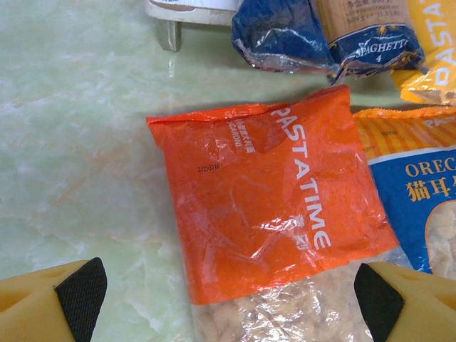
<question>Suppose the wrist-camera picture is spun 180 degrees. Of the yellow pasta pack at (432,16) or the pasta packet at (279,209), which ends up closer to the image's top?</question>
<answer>The pasta packet</answer>
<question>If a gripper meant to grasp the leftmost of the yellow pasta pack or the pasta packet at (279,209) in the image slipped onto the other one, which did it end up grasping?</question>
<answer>The yellow pasta pack</answer>
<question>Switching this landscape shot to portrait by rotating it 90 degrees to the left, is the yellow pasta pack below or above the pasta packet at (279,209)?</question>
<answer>Above</answer>
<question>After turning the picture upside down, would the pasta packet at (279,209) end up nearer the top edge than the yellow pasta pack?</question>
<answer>Yes</answer>
